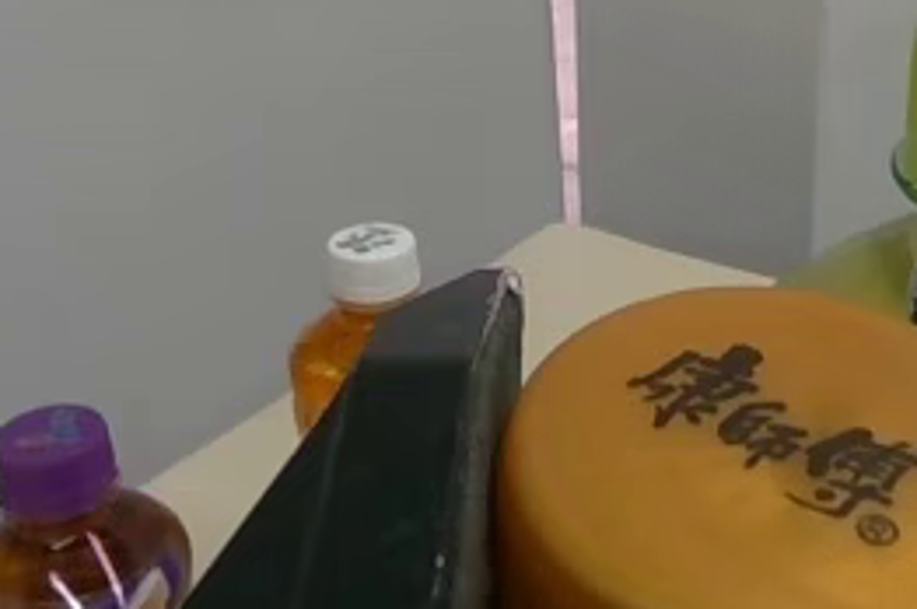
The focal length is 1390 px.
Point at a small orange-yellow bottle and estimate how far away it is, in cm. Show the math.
Pixel: (376, 253)
Edge pixels: (290, 373), (400, 229)
Size in the image = sqrt((400 - 290)^2 + (373 - 229)^2) = 181 px
Actual size ≈ 5.4 cm
Distance from the camera = focal length * actual size / size in the image = 1390 * 5.4 / 181 = 41.5 cm
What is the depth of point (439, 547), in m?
0.064
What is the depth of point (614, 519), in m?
0.069
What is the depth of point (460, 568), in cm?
6.4
